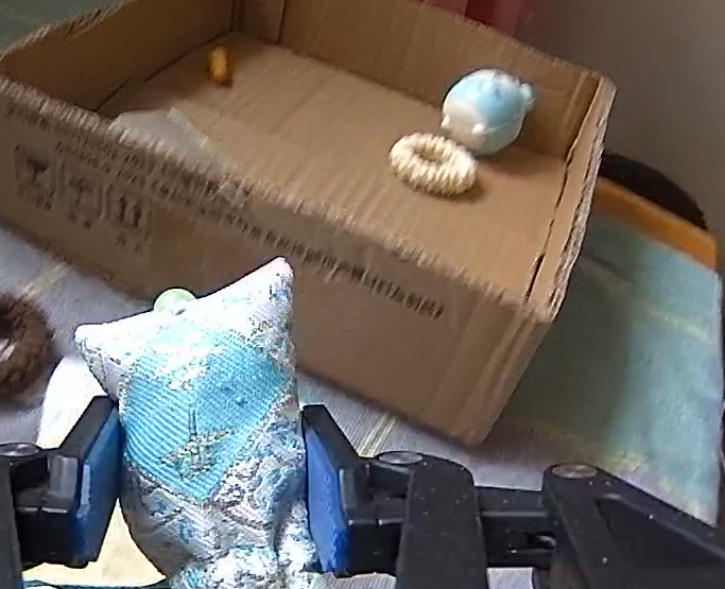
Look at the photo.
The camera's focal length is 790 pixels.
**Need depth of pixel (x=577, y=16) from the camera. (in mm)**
1145 millimeters

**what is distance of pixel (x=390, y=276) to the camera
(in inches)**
11.1 inches

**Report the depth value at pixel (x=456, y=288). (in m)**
0.275 meters

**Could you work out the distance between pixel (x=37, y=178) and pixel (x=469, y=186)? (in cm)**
22.7 centimeters

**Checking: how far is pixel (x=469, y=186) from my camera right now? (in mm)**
428 millimeters

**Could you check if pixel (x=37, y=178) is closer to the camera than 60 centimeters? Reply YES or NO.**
YES

